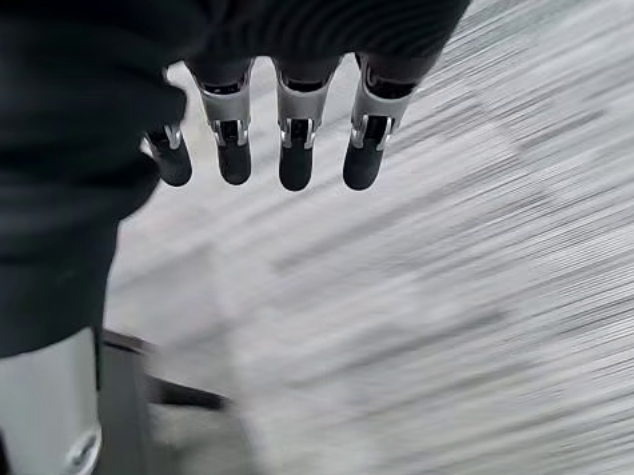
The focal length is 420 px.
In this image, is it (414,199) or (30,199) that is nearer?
(30,199)

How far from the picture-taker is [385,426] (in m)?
0.581

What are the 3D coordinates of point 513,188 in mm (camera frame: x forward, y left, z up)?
(672, -282, 68)

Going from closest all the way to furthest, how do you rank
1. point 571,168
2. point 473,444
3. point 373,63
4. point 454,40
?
point 373,63, point 473,444, point 571,168, point 454,40

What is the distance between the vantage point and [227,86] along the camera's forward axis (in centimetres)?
14.1

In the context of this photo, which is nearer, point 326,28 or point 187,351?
point 326,28

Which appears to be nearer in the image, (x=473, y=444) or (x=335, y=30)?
(x=335, y=30)

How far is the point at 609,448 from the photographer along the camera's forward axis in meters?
0.504

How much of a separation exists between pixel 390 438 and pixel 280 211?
1.407ft

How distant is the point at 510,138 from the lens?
0.710m

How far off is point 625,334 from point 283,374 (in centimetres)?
44.5

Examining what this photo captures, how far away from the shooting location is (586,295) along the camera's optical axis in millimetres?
582

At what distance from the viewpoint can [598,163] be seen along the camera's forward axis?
0.651 meters

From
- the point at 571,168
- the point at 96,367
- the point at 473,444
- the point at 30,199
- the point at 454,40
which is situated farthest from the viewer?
the point at 454,40

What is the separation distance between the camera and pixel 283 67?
0.467 ft

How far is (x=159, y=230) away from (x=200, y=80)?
0.817 m

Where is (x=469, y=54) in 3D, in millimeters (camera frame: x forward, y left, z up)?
(802, -254, 310)

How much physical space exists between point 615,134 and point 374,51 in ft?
2.281

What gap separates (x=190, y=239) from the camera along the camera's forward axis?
0.851 metres

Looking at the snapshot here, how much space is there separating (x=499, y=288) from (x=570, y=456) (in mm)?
215

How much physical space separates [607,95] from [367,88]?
68.2 centimetres

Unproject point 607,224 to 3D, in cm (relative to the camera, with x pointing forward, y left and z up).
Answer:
(61.2, -37.5, 1.3)

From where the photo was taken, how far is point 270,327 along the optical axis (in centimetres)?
70.3
